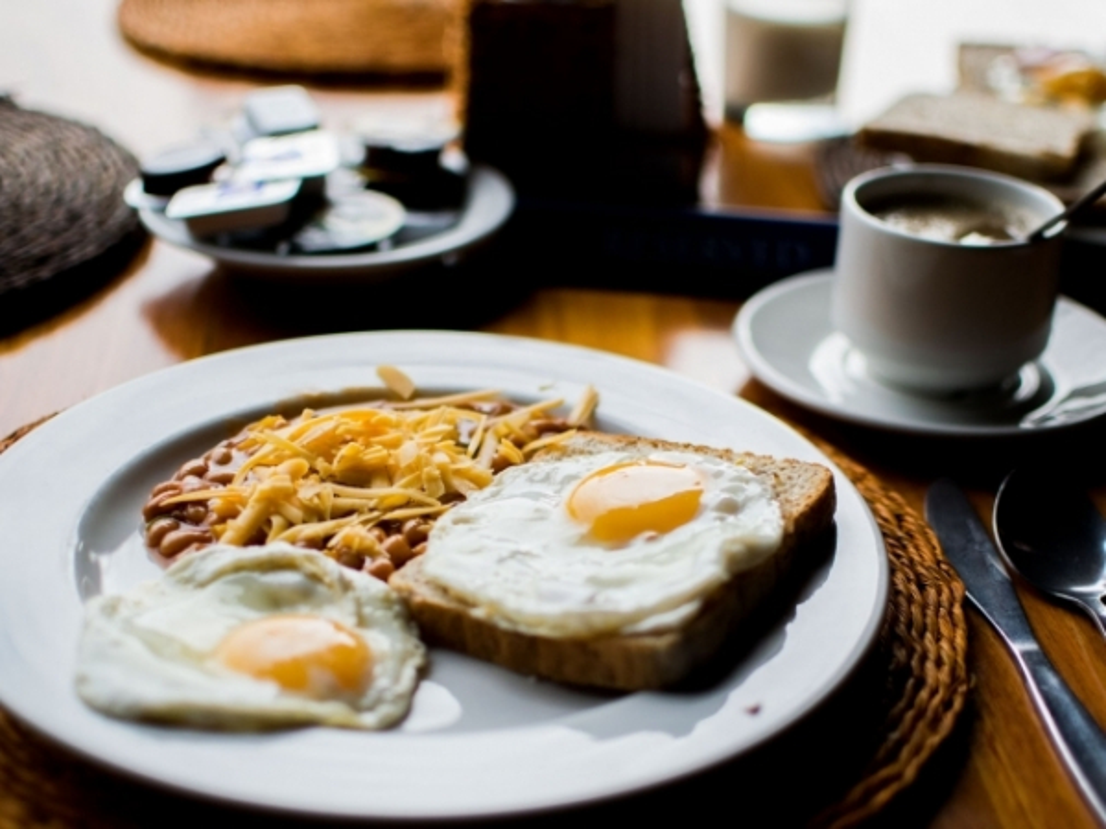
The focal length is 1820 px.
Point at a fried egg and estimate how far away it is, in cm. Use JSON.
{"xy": [603, 538], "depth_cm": 53.9}
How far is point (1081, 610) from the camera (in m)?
0.573
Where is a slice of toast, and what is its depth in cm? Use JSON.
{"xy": [640, 647], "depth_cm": 49.7}
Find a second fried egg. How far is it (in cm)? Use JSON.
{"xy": [251, 643], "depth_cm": 49.6}
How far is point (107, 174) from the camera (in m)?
0.829
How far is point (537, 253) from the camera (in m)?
0.818
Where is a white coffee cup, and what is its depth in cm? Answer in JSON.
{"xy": [942, 280], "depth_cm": 65.1}
